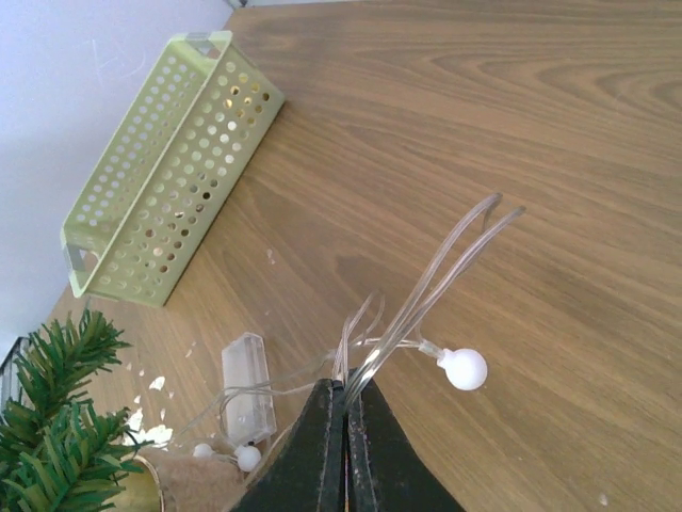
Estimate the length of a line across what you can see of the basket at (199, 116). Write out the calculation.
Physical size ≈ 27.1 cm
Edges: (94, 294), (239, 50)
Apparent size = sqrt((239 - 94)^2 + (294 - 50)^2) = 284 px
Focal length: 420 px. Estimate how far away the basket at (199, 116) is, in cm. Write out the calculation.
Depth = focal length * physical size / apparent size = 420 * 27.1 / 284 = 40.1 cm
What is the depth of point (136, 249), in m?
0.406
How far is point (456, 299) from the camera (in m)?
0.235
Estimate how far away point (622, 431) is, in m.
0.166
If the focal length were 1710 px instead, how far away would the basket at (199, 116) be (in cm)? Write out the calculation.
Depth = focal length * physical size / apparent size = 1710 * 27.1 / 284 = 163.2 cm
